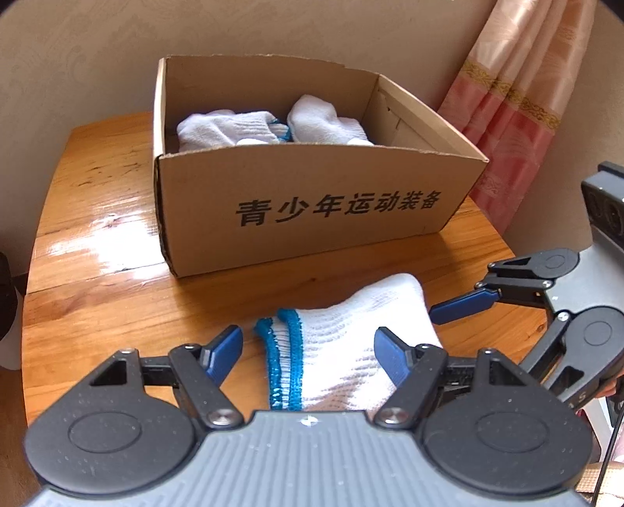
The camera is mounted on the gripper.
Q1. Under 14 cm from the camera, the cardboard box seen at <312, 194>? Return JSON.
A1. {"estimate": false}

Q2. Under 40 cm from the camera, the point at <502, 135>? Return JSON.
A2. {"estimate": false}

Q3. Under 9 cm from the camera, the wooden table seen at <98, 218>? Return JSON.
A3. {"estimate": false}

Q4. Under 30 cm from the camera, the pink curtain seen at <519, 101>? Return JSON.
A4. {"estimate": false}

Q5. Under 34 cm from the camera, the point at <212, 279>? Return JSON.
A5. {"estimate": true}

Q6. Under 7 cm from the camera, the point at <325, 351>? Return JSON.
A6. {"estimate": false}

